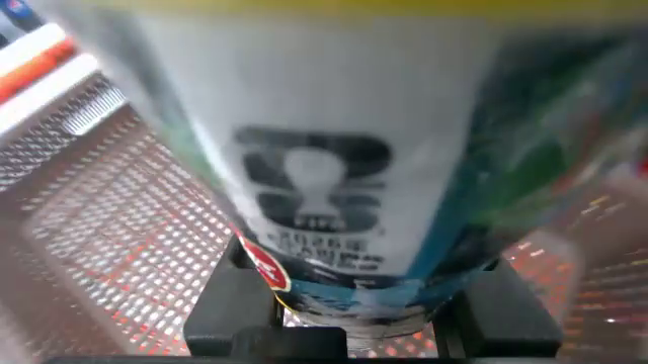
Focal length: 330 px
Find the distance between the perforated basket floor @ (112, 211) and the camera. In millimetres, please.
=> Approximately 353 millimetres.
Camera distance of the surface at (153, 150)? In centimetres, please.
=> Maybe 38.5 centimetres.
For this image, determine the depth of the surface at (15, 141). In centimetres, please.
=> Roughly 32.7 centimetres from the viewpoint.
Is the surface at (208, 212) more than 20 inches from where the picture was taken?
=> No
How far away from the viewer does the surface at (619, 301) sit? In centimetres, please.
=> Close to 21.6 centimetres.
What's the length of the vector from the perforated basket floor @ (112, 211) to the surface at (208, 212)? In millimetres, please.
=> Estimated: 107 millimetres.
